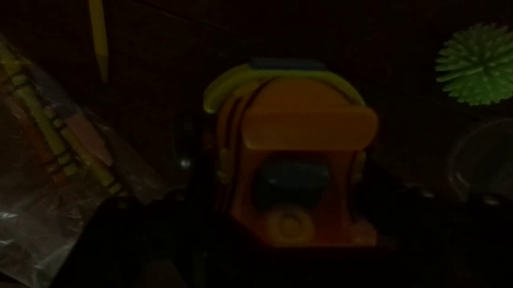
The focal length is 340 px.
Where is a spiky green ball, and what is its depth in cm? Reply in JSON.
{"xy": [478, 66], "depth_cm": 16.4}
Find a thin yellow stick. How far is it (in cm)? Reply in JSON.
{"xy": [96, 10], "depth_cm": 18.2}
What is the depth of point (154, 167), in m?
0.212
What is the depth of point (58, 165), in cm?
20.2
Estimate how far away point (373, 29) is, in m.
0.183
